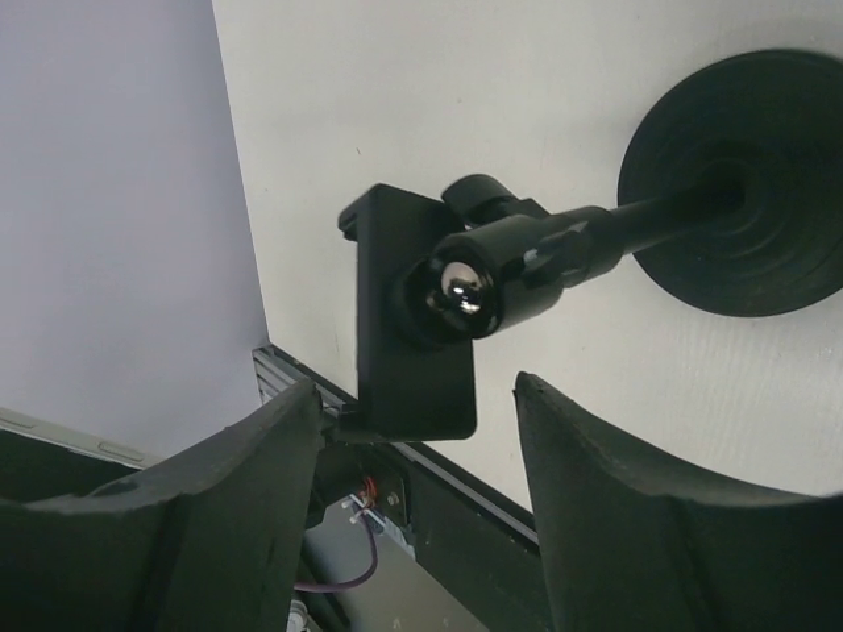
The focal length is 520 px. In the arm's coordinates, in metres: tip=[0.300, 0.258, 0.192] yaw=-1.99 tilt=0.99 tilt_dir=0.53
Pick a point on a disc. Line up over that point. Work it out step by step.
Disc: pixel (756, 119)
Going straight down, the gripper lands at: (418, 383)
Offset right in the picture ≈ 0.015 m
Offset up in the picture ≈ 0.071 m
Picture right, in the arm's axes = (cos(yaw), sin(yaw)) = (cos(-1.99), sin(-1.99)) = (-0.407, -0.913)
Picture up, in the arm's axes = (-sin(yaw), cos(yaw)) = (0.913, -0.407)
Move = offset right × picture right + offset up × picture up = 0.015 × (-0.407, -0.913) + 0.071 × (0.913, -0.407) = (0.059, -0.043) m
Target = tip + move = (0.300, 0.258) + (0.059, -0.043) = (0.359, 0.215) m
Length of the move = √(0.059² + (-0.043)²) = 0.073 m
Lined up to begin with (within 0.02 m)? 0.073 ≥ 0.02, so no
